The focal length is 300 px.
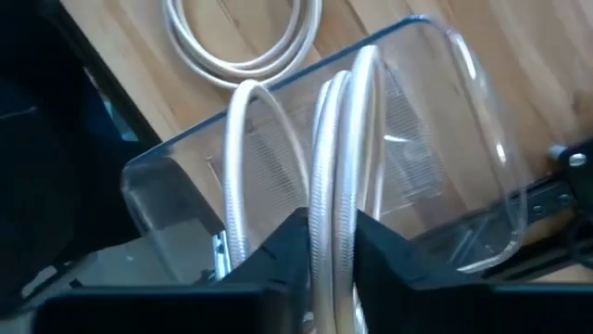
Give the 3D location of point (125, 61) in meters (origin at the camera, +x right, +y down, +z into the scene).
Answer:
(-0.181, -0.108, 0.304)

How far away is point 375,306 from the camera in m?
0.076

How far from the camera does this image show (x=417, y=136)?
0.268 m

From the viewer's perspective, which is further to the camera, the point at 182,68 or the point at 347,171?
the point at 182,68

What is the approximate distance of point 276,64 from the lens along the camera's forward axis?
273 millimetres

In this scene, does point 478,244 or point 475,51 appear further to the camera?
point 478,244

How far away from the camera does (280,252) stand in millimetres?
70

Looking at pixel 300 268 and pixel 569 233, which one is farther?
pixel 569 233

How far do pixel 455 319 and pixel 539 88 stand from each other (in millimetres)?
273

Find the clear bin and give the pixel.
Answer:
(463, 110)

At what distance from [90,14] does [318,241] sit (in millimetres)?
350

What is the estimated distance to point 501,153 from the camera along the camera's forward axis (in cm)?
25.8

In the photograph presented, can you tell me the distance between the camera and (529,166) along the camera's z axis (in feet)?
0.844

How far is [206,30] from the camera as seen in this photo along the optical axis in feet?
0.914

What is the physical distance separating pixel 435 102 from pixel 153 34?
10.75 inches

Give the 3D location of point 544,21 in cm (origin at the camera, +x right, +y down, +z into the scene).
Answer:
(18.6, -11.2, 22.7)

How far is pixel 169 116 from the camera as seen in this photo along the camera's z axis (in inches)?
12.25

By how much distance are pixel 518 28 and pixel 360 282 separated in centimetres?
25.3

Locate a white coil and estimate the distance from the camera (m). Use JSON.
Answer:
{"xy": [338, 139], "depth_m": 0.091}
